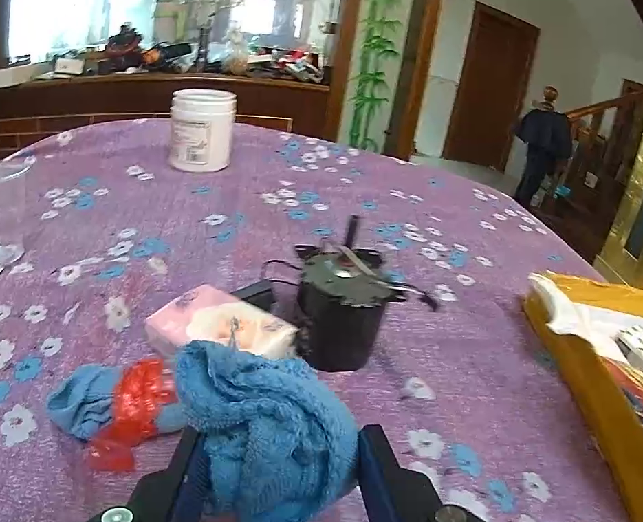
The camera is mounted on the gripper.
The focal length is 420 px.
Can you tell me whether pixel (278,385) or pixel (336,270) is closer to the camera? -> pixel (278,385)
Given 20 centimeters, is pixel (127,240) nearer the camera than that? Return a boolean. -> False
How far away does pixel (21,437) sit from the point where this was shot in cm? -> 15.9
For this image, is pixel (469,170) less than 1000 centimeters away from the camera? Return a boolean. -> True
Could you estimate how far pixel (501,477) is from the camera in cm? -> 19.8
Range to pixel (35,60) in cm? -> 108.3
